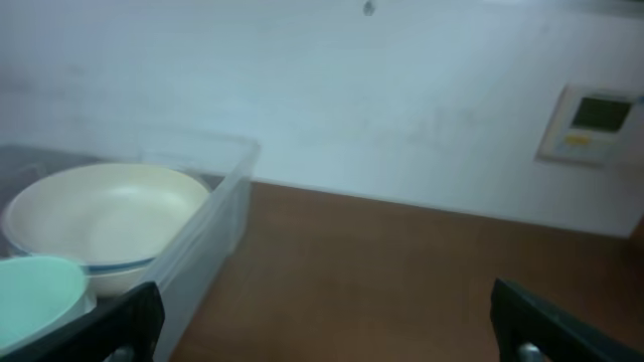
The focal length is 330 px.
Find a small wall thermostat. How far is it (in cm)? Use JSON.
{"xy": [596, 116], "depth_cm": 52.9}
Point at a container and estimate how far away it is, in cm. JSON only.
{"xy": [211, 156], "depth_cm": 47.4}
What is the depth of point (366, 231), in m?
0.534
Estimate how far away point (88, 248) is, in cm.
37.1
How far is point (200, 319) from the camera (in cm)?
34.0
